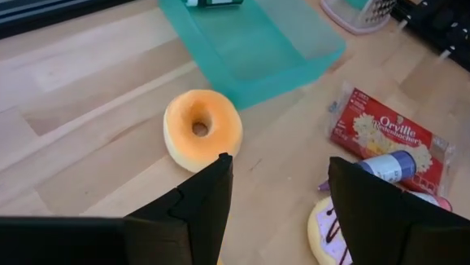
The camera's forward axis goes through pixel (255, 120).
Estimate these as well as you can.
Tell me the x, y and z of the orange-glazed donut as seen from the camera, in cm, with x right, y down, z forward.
(-6.1, -1.5, 29.4)

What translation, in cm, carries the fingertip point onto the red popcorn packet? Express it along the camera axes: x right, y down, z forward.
(15.2, -0.6, 25.8)

